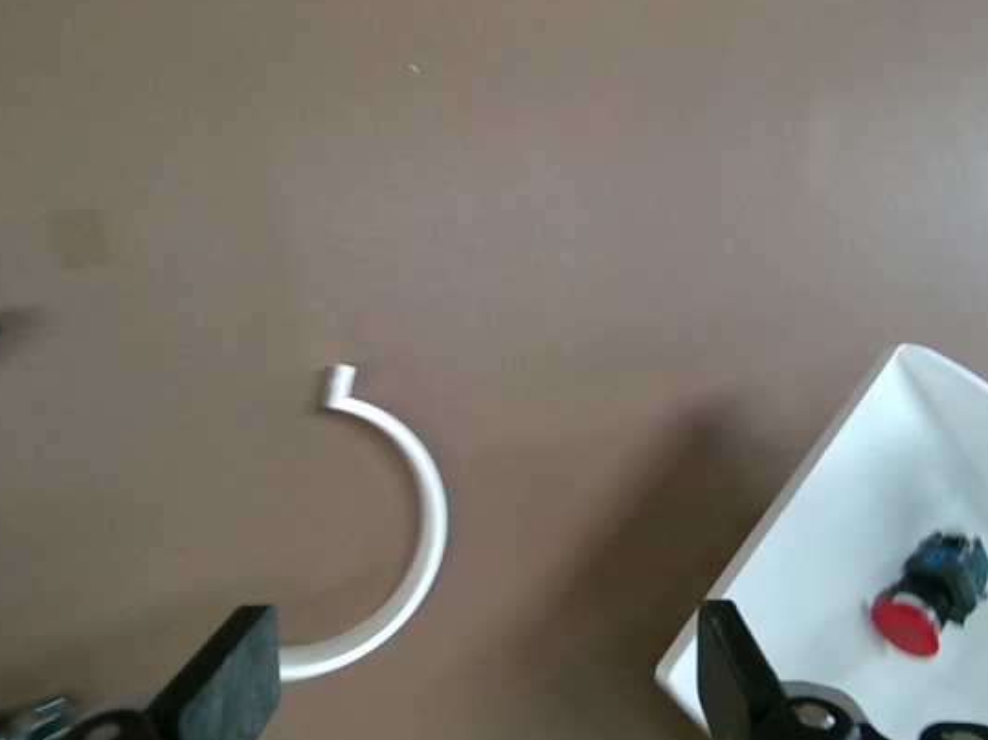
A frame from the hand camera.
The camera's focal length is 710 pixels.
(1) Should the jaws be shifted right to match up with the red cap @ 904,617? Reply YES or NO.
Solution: YES.
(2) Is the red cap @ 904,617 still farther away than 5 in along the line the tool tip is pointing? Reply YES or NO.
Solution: YES.
